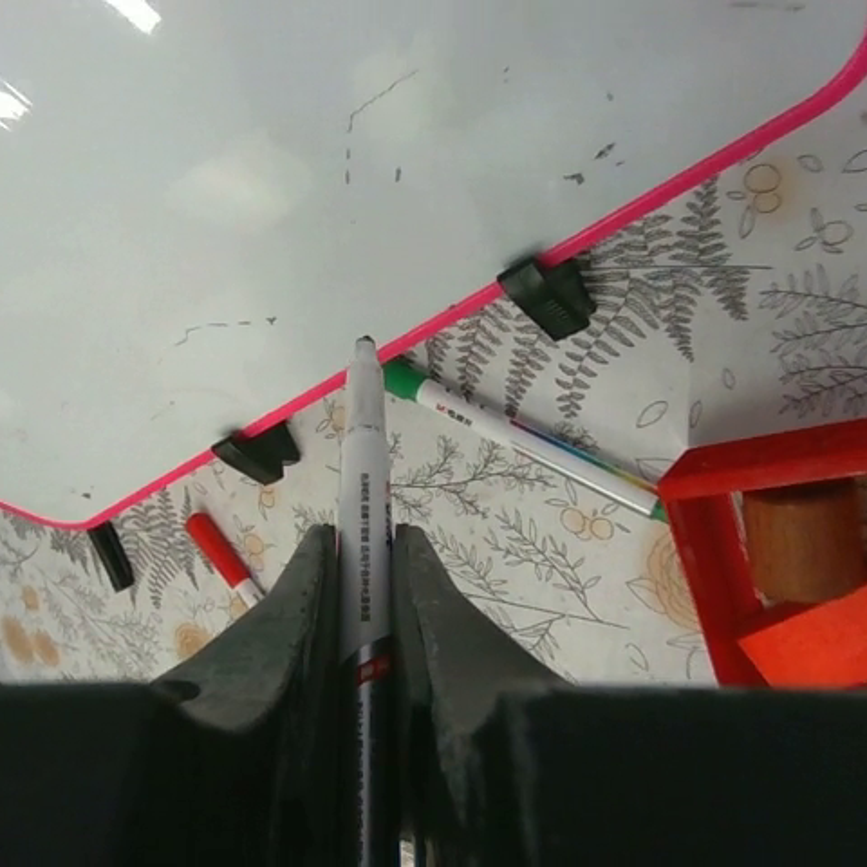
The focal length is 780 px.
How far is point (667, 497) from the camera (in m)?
0.22
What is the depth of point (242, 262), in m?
0.25
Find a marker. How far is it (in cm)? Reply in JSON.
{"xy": [362, 452], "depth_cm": 14.0}
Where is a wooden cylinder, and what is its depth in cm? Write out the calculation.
Pixel: (806, 539)
Opposite edges: (802, 485), (819, 602)
Size in the image = √((819 - 802)² + (602 - 485)²) = 118 px
Actual size ≈ 3.3 cm
Distance = focal length × actual size / size in the image = 780 × 3.3 / 118 = 21.8 cm
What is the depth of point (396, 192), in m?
0.22
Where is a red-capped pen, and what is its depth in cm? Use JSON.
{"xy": [223, 551], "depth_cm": 39.1}
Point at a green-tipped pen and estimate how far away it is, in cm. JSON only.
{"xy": [521, 434], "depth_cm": 27.9}
